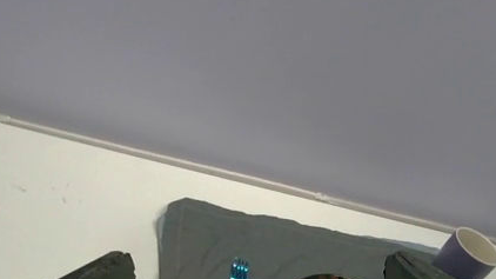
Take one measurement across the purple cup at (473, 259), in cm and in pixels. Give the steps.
Real span ≈ 7.9 cm
Endpoints: (446, 242), (491, 270)
Span in pixels = √((491 - 446)² + (270 - 242)²) = 53 px
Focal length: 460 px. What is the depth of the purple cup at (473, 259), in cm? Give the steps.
Distance from the camera = focal length · real span / span in pixels = 460 · 7.9 / 53 = 68.6 cm
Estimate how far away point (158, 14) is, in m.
0.633
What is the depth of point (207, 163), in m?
0.805
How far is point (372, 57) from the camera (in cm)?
71.2
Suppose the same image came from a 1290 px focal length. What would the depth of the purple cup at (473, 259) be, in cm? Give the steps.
Distance from the camera = focal length · real span / span in pixels = 1290 · 7.9 / 53 = 192.3 cm
